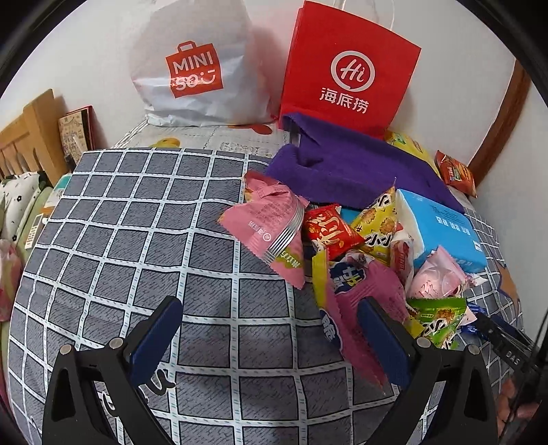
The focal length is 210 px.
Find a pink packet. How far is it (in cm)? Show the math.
Location: (271, 223)
Edge pixels: (256, 255), (297, 196)
Size in the image = √((297 - 256)² + (255 - 196)²) = 72 px
Actual size ≈ 5.7 cm
Depth = focal length × actual size / size in the image = 210 × 5.7 / 72 = 16.6 cm
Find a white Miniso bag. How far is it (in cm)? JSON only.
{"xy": [195, 68], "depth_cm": 24.2}
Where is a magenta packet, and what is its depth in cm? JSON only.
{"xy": [379, 283], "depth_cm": 11.6}
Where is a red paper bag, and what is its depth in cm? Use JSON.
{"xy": [346, 75], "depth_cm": 27.7}
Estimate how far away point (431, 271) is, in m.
0.157
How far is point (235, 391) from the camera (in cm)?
10.9
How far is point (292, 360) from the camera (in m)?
0.128
